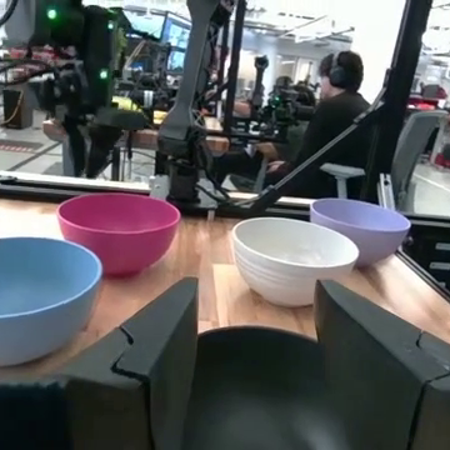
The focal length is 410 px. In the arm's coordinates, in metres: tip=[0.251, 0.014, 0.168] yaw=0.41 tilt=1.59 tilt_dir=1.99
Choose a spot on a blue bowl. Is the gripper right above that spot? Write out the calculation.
Blue bowl: pixel (0, 293)
Going straight down, the gripper lands: below the picture
Error right in the picture ≈ -0.214 m
Error up in the picture ≈ 0.249 m
Picture right, in the arm's axes = (cos(yaw), sin(yaw)) = (cos(0.41), sin(0.41)) = (0.917, 0.399)
Picture up, in the arm's axes = (-sin(yaw), cos(yaw)) = (-0.399, 0.917)
Move = error right × picture right + error up × picture up = -0.214 × (0.917, 0.399) + 0.249 × (-0.399, 0.917) = (-0.296, 0.143) m
New position = tip + move = (0.251, 0.014) + (-0.296, 0.143) = (-0.045, 0.157) m
Length of the move = √((-0.296)² + 0.143²) = 0.329 m
Lined up (within 0.02 m)? 0.329 ≥ 0.02, so no
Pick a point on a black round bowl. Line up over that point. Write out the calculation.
Black round bowl: pixel (258, 410)
Going straight down, the gripper lands: below the picture
Error right in the picture ≈ 0.031 m
Error up in the picture ≈ 0.140 m
Picture right, in the arm's axes = (cos(yaw), sin(yaw)) = (cos(0.41), sin(0.41)) = (0.917, 0.399)
Picture up, in the arm's axes = (-sin(yaw), cos(yaw)) = (-0.399, 0.917)
Move = error right × picture right + error up × picture up = 0.031 × (0.917, 0.399) + 0.140 × (-0.399, 0.917) = (-0.027, 0.141) m
New position = tip + move = (0.251, 0.014) + (-0.027, 0.141) = (0.224, 0.155) m
Length of the move = √((-0.027)² + 0.141²) = 0.144 m
Already lined up (within 0.02 m)? 0.144 ≥ 0.02, so no
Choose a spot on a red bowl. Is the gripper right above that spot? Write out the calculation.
Red bowl: pixel (125, 244)
Going straight down, the gripper lands: below the picture
Error right in the picture ≈ -0.112 m
Error up in the picture ≈ 0.326 m
Picture right, in the arm's axes = (cos(yaw), sin(yaw)) = (cos(0.41), sin(0.41)) = (0.917, 0.399)
Picture up, in the arm's axes = (-sin(yaw), cos(yaw)) = (-0.399, 0.917)
Move = error right × picture right + error up × picture up = -0.112 × (0.917, 0.399) + 0.326 × (-0.399, 0.917) = (-0.233, 0.254) m
New position = tip + move = (0.251, 0.014) + (-0.233, 0.254) = (0.018, 0.268) m
Length of the move = √((-0.233)² + 0.254²) = 0.345 m
Lined up (within 0.02 m)? 0.345 ≥ 0.02, so no
